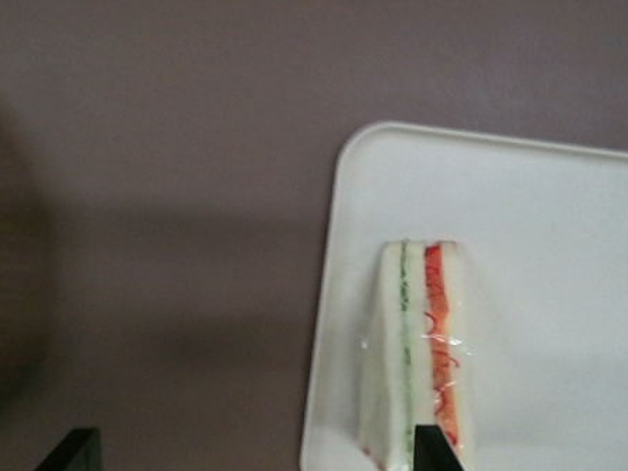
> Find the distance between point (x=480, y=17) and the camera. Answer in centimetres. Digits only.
34.0
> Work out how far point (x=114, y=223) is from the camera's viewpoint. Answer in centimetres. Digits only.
37.2
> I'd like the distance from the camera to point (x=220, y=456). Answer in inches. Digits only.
15.4
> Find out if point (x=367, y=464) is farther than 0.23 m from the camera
Yes.
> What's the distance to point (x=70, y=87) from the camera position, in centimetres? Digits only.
36.2
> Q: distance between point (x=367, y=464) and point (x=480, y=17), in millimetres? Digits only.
311
